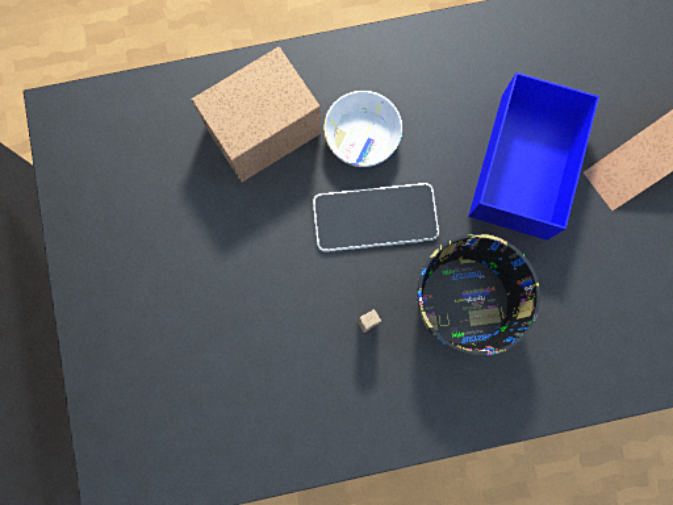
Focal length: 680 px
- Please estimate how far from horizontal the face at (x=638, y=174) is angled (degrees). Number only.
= 32
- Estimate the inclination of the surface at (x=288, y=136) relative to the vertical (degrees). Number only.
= 0
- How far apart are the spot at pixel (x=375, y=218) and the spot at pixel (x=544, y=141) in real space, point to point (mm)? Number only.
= 238
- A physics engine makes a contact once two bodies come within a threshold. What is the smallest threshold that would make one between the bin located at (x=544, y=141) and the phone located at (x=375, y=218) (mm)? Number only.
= 40
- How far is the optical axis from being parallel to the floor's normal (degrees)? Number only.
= 10
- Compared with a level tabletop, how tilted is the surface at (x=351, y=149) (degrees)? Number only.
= 0
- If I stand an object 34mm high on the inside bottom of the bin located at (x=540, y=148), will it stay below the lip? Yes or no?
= yes
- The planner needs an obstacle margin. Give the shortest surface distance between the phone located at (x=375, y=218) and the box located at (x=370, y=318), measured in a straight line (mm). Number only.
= 81
